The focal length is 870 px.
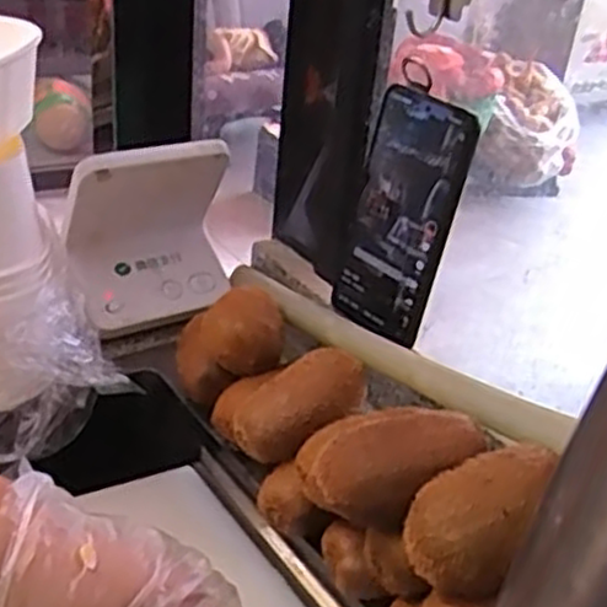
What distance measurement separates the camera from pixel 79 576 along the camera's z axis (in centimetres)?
33.6

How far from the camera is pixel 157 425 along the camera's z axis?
0.632m

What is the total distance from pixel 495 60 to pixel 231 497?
233.3 centimetres

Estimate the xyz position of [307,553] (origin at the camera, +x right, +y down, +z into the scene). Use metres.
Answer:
(0.003, 0.140, 0.486)

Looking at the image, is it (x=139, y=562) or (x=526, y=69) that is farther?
(x=526, y=69)

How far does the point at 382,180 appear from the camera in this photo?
55.9 cm

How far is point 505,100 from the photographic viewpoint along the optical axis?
8.491ft

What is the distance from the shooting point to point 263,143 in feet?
8.859

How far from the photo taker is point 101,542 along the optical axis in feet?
1.153

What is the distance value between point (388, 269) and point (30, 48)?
0.261 metres

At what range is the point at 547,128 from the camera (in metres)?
2.655

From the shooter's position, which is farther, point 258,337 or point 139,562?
point 258,337

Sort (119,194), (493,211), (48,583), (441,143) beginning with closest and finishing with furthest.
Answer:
(48,583) < (441,143) < (119,194) < (493,211)

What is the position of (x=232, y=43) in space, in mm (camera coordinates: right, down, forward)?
(-229, -844, 2819)

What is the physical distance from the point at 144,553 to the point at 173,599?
0.025 meters

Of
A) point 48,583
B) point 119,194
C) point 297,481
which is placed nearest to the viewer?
point 48,583

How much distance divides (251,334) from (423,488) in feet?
0.636

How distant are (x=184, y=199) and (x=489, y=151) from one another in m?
2.234

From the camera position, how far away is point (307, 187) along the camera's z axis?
2.185ft

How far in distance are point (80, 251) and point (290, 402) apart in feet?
0.764

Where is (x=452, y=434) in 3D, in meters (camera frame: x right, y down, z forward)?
(0.069, 0.060, 0.397)

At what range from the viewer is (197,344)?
0.556 m

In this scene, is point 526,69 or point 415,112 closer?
point 415,112
